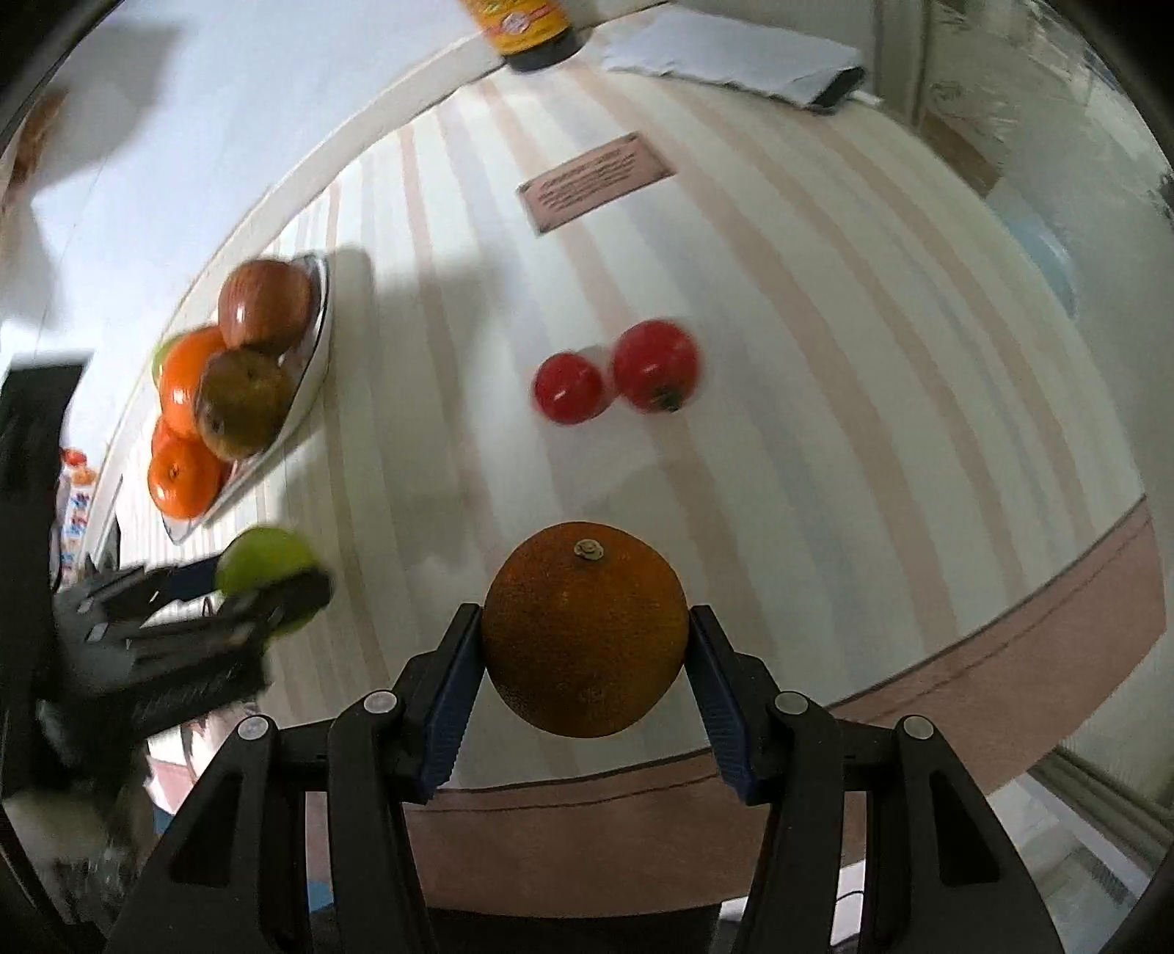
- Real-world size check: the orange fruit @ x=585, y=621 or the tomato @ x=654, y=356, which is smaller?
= tomato
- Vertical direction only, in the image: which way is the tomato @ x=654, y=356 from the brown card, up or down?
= down
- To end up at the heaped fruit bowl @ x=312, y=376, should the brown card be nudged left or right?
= left
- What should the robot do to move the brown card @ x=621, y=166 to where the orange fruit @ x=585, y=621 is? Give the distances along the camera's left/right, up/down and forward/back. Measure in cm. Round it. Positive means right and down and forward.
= [-2, 19, -9]
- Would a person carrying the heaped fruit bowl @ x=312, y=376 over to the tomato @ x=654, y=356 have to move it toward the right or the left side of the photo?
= right
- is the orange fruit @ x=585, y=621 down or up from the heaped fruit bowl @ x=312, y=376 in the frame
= down
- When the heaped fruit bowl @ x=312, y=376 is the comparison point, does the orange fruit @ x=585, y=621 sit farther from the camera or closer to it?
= closer
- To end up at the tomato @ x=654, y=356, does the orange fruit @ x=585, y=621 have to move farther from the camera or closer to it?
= farther
